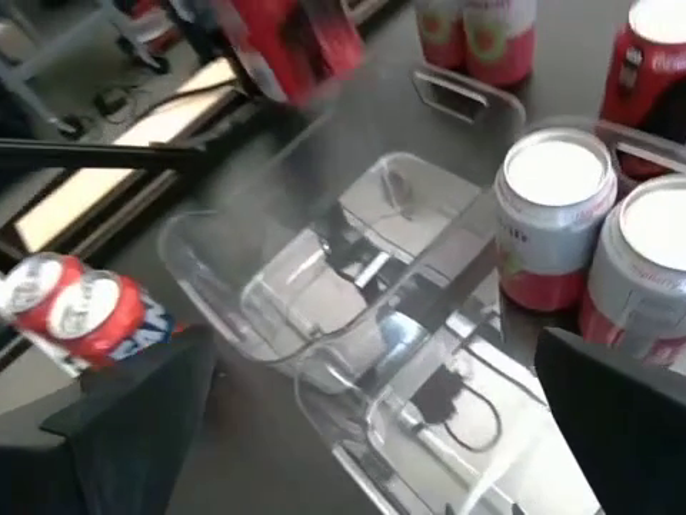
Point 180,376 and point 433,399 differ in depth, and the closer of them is point 180,376.
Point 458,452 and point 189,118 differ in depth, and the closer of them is point 458,452.
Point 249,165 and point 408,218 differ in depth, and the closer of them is point 408,218.
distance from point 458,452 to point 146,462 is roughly 280 mm
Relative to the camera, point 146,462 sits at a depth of 75 mm.
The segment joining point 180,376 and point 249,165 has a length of 482 mm.
